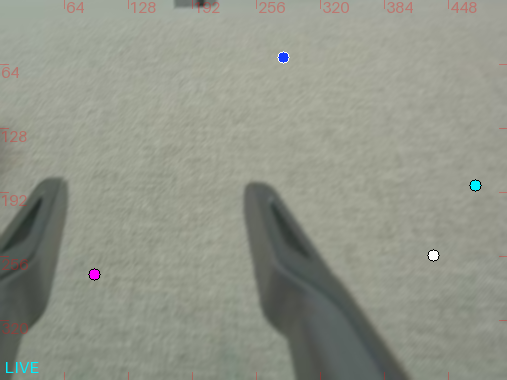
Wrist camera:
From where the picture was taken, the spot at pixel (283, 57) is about 11.4 inches away.
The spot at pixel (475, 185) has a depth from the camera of 8.2 inches.
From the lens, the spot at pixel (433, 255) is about 7.1 inches away.
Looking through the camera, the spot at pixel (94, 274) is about 6.5 inches away.
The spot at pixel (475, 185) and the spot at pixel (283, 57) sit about 5.3 inches from each other.
